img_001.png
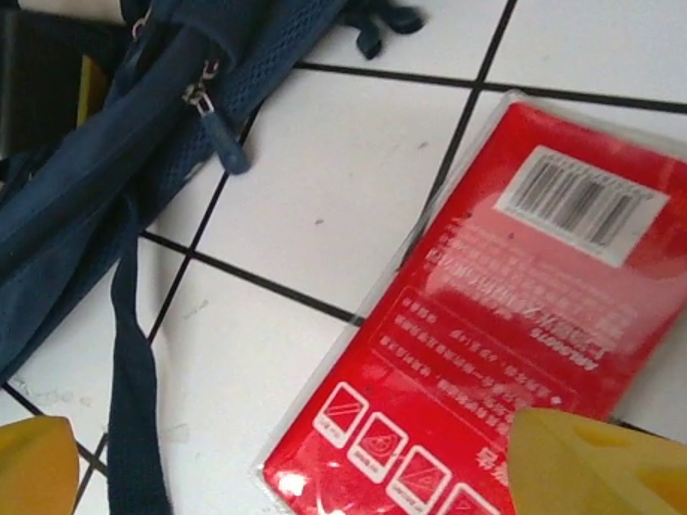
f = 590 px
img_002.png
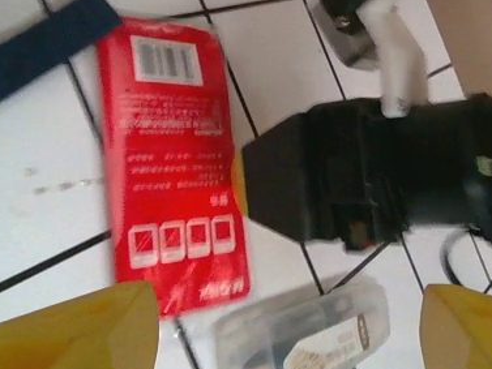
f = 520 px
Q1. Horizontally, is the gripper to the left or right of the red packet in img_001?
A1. left

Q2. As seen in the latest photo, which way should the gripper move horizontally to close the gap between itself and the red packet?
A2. left

